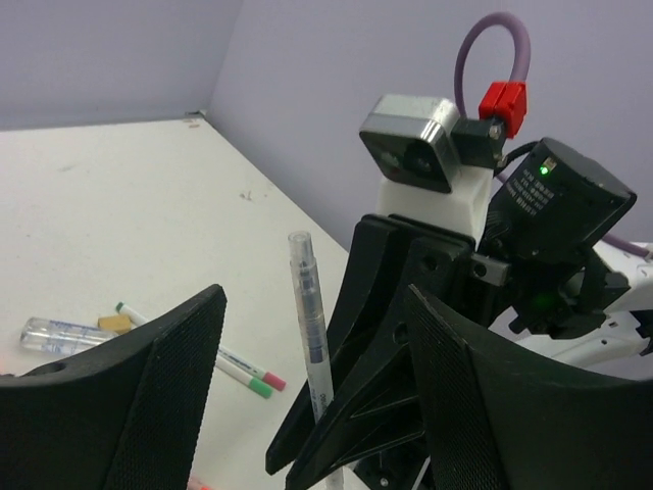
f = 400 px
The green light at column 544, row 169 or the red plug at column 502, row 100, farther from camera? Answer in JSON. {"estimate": "green light"}
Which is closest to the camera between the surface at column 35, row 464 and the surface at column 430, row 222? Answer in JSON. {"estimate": "surface at column 35, row 464"}
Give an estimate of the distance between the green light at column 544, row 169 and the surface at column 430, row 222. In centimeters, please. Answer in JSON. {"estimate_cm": 7.5}
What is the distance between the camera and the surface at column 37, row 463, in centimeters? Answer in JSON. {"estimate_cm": 6.0}
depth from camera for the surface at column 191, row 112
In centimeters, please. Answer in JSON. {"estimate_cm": 93.3}
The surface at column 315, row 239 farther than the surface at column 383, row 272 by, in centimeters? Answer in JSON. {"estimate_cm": 60.0}
